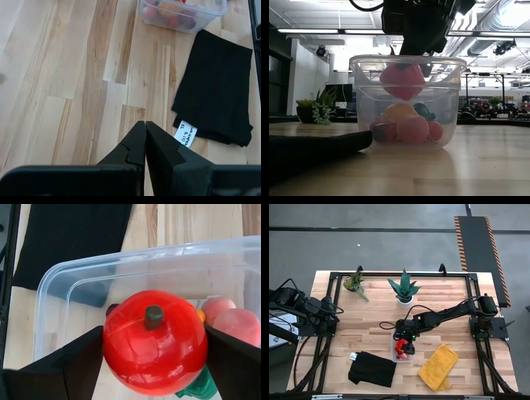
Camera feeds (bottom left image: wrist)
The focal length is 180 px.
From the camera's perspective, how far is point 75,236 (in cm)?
23.7

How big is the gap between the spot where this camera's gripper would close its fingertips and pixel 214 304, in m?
0.070

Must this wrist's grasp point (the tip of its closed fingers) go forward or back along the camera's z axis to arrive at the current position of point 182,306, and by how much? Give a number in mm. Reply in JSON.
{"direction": "back", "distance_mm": 21}

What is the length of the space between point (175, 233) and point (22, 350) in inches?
10.20

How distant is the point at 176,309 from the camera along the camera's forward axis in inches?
3.37

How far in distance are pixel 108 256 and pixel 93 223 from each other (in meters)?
0.133

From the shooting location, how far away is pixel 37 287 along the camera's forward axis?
9.41 inches

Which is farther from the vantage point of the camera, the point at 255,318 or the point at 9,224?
the point at 9,224

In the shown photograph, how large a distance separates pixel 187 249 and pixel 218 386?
0.249 ft

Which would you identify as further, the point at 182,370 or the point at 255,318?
the point at 255,318

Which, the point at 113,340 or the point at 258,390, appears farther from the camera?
the point at 113,340

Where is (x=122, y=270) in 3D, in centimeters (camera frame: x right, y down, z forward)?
(-0.6, -2.3, 12.9)

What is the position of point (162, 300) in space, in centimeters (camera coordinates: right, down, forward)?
(1.7, -0.1, 8.9)

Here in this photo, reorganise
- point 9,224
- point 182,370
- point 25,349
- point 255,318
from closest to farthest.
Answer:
point 182,370
point 255,318
point 25,349
point 9,224

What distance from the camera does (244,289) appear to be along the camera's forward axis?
16.7 centimetres

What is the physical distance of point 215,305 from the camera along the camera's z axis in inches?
5.73

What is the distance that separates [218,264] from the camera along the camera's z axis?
0.361ft

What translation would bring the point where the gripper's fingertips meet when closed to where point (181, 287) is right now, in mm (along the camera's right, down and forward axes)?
(40, -35, 79)

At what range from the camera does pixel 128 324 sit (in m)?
0.084

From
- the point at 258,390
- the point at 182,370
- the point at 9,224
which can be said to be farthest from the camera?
the point at 9,224

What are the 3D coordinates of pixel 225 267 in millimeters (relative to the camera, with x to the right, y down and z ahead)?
(62, -22, 113)

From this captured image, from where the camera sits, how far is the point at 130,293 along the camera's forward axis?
0.201 metres

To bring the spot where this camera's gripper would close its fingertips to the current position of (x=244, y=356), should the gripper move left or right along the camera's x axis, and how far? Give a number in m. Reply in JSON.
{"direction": "right", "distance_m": 0.029}

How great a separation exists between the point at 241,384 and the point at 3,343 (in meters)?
0.307

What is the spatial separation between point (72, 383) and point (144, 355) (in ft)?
0.103

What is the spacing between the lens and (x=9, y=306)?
27.4cm

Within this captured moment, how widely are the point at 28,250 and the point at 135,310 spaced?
22.4cm
